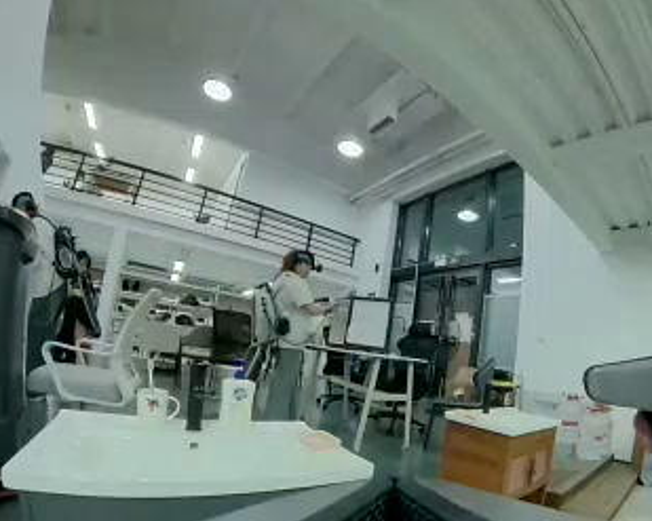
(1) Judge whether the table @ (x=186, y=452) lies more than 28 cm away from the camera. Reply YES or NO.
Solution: YES
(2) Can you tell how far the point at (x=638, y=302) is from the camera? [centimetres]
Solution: 256.5 cm
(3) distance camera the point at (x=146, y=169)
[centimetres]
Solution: 598.5 cm
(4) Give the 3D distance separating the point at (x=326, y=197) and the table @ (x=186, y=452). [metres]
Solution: 7.380 m
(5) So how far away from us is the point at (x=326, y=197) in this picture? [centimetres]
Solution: 773.1 cm
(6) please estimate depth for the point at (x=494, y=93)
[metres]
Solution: 1.805 m
